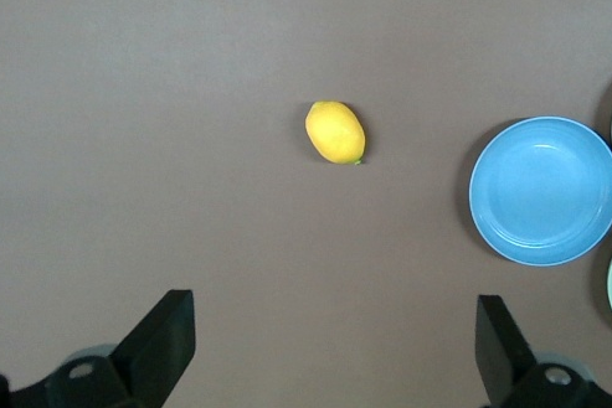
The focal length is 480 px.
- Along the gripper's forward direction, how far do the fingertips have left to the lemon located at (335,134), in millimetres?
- Approx. 419 millimetres.
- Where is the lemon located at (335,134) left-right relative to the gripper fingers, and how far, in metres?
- Estimate: 0.027 metres to the left.
